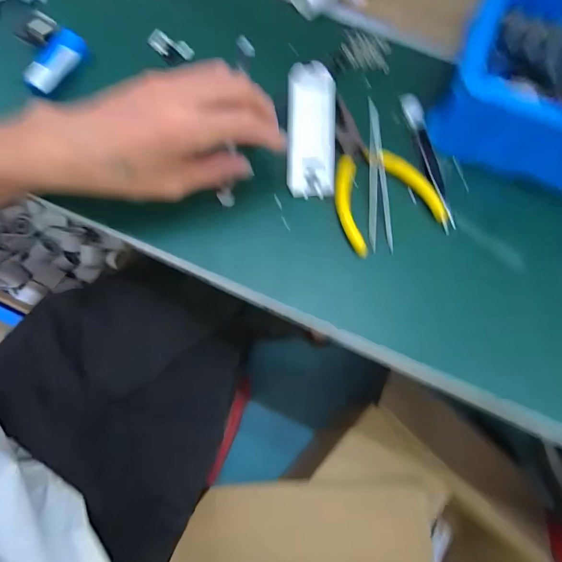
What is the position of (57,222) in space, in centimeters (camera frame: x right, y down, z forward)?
(-58.7, -15.4, 90.6)

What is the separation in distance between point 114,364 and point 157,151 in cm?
28.0

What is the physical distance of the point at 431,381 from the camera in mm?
258

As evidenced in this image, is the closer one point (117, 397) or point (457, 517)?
point (117, 397)

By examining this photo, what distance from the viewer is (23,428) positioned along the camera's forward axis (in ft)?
1.137

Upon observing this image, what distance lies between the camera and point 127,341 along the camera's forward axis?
410 millimetres

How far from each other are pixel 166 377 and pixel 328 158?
305 mm

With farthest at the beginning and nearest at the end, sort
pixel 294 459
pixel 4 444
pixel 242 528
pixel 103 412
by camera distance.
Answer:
1. pixel 294 459
2. pixel 242 528
3. pixel 103 412
4. pixel 4 444

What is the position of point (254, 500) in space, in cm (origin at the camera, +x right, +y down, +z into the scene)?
(-6.1, 51.2, 80.4)

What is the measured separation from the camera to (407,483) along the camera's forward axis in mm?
623

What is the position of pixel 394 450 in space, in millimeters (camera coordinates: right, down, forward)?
(207, 309, 631)

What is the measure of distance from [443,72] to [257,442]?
2.908 ft

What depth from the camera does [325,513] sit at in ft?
2.542

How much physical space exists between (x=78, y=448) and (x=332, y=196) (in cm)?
35.5

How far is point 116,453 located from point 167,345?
0.406ft

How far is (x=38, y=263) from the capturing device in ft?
2.891

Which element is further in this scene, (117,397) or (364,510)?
(364,510)

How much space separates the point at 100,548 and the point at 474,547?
79.4cm

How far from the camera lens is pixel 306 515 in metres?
0.774

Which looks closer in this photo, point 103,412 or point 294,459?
point 103,412

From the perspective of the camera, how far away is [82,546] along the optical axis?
1.042 ft

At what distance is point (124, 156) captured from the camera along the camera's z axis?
214 millimetres

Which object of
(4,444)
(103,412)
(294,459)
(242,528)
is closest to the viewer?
(4,444)
